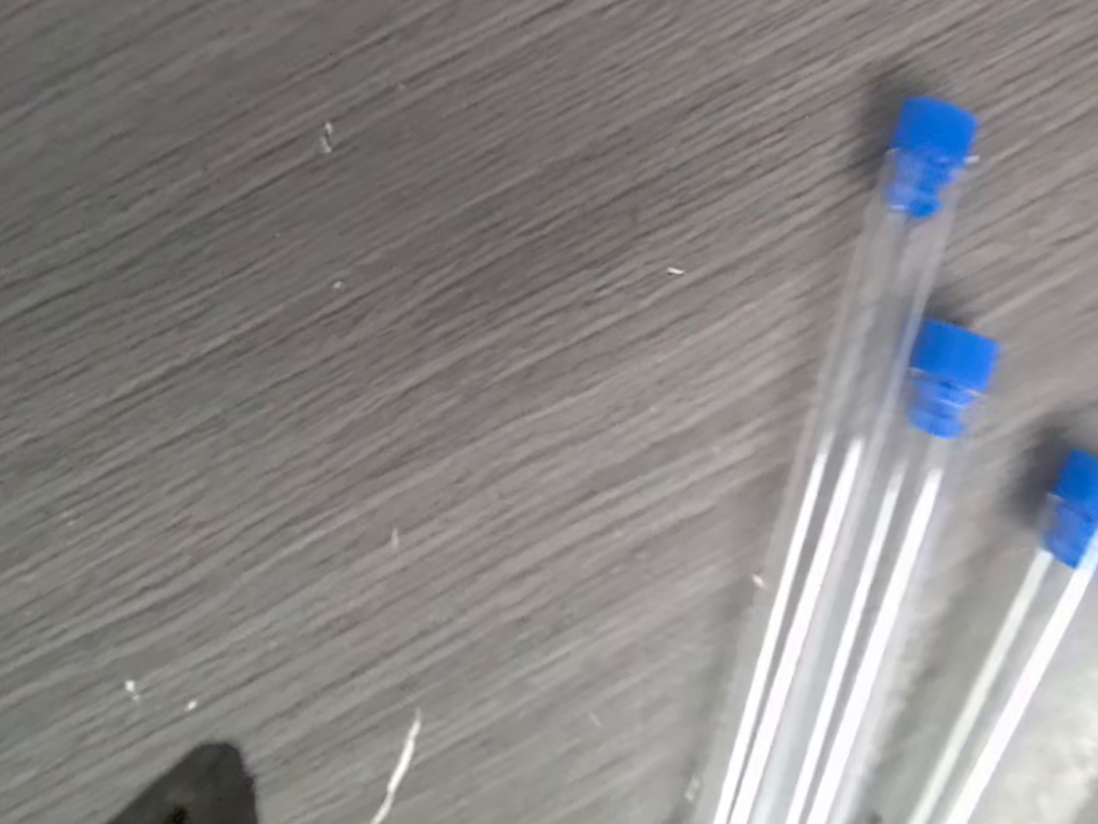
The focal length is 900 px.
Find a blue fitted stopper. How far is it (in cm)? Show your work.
Location: (954, 355)
Edges: (933, 434), (962, 328)
Apparent size = √((962 - 933)² + (434 - 328)²) = 110 px
Real size ≈ 2.1 cm
Depth = focal length × real size / apparent size = 900 × 2.1 / 110 = 17.2 cm
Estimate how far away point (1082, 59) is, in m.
0.192
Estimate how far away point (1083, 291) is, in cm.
19.2
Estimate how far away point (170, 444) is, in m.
0.185
